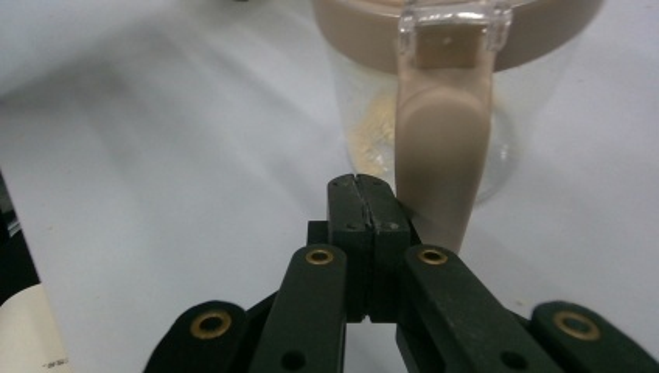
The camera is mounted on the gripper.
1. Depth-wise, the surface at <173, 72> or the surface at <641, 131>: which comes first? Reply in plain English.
It's the surface at <641, 131>.
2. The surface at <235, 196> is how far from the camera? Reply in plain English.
17.3 centimetres.
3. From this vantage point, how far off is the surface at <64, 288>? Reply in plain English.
I'd say 16.6 centimetres.
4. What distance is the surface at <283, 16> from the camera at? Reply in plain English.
It's 24.6 centimetres away.
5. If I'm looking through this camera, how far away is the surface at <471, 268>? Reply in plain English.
Close to 13.2 centimetres.
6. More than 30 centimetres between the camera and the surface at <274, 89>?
no
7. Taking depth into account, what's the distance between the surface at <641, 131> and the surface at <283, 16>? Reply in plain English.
Roughly 22.0 centimetres in a straight line.
